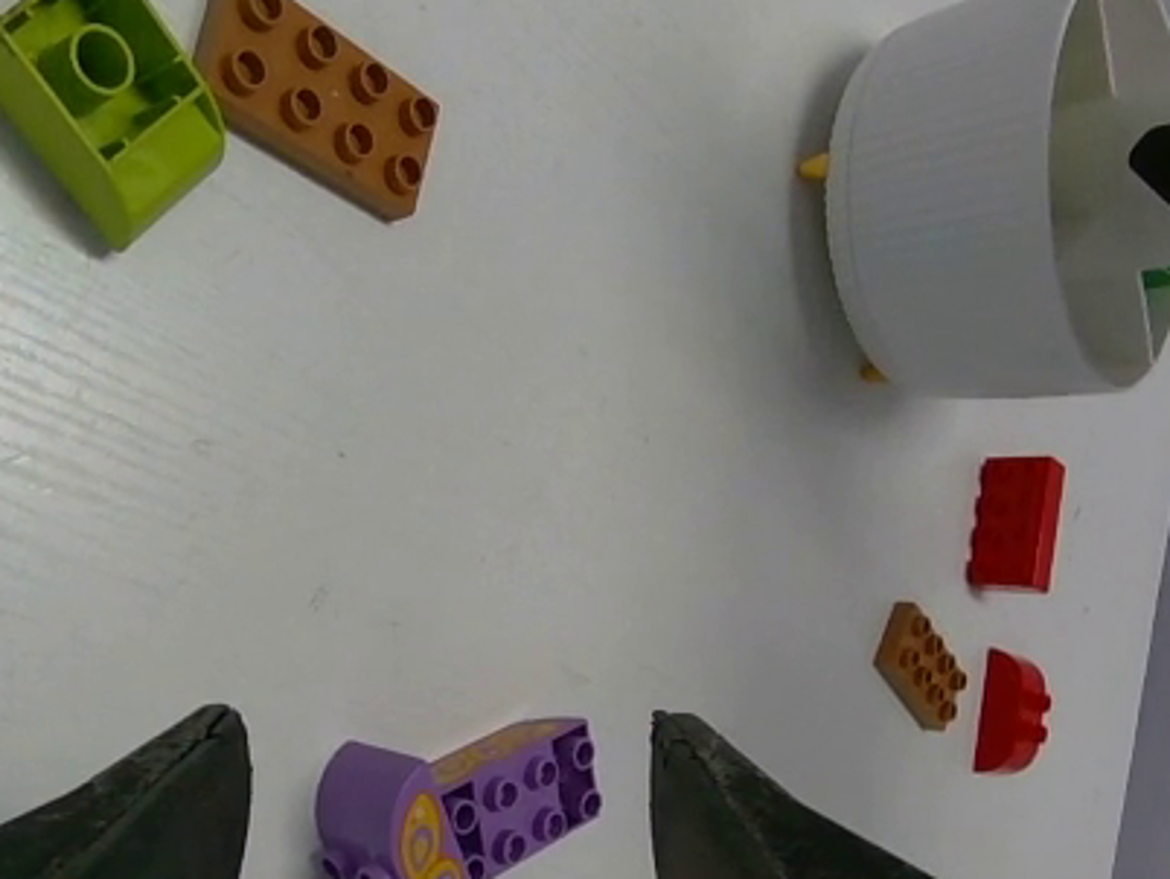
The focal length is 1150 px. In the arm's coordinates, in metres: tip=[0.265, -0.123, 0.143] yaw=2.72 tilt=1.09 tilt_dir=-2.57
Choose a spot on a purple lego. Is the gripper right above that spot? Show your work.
Purple lego: at (414, 836)
Spot straight below the gripper: (19, 669)
Offset right in the picture ≈ 0.082 m
Offset up in the picture ≈ -0.044 m
Picture right, in the arm's axes = (cos(yaw), sin(yaw)) = (cos(2.72), sin(2.72)) = (-0.912, 0.409)
Picture up, in the arm's axes = (-sin(yaw), cos(yaw)) = (-0.409, -0.912)
Move = offset right × picture right + offset up × picture up = 0.082 × (-0.912, 0.409) + (-0.044) × (-0.409, -0.912) = (-0.057, 0.074) m
New position = tip + move = (0.265, -0.123) + (-0.057, 0.074) = (0.208, -0.049) m
Distance to move = √((-0.057)² + 0.074²) = 0.093 m
Lined up (within 0.02 m)? 0.093 ≥ 0.02, so no
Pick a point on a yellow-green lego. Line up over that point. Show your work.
Yellow-green lego: at (85, 65)
Spot straight below the gripper: (19, 669)
Offset right in the picture ≈ 0.008 m
Offset up in the picture ≈ 0.123 m
Picture right, in the arm's axes = (cos(yaw), sin(yaw)) = (cos(2.72), sin(2.72)) = (-0.912, 0.409)
Picture up, in the arm's axes = (-sin(yaw), cos(yaw)) = (-0.409, -0.912)
Move = offset right × picture right + offset up × picture up = 0.008 × (-0.912, 0.409) + 0.123 × (-0.409, -0.912) = (-0.058, -0.109) m
New position = tip + move = (0.265, -0.123) + (-0.058, -0.109) = (0.207, -0.232) m
Distance to move = √((-0.058)² + (-0.109)²) = 0.123 m
Lined up to begin with (within 0.02 m)? 0.123 ≥ 0.02, so no
